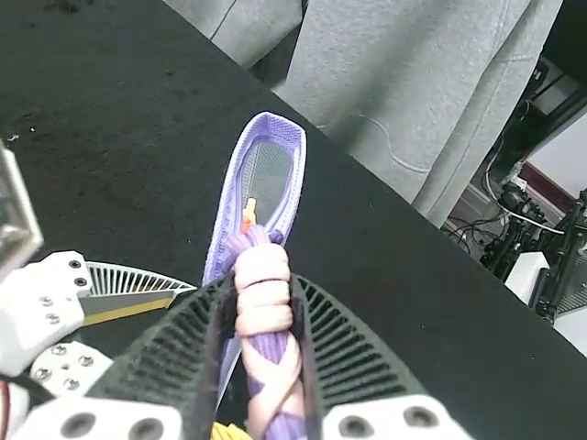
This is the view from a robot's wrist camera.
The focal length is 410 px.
Question: Could you figure out which of the point at <541, 177> and the point at <313, 104> is farther away?
Answer: The point at <541, 177>

Question: Estimate the camera's range to the point at <133, 14>.
Answer: 520 millimetres

Question: The point at <407, 177> or the point at <572, 401>: which one is nearer the camera?
Answer: The point at <572, 401>

Question: Guess how far the point at <511, 393> is from the lens.
Answer: 401 millimetres

Question: How far does the point at <133, 14> sit from the point at <407, 177>?
Answer: 411 millimetres

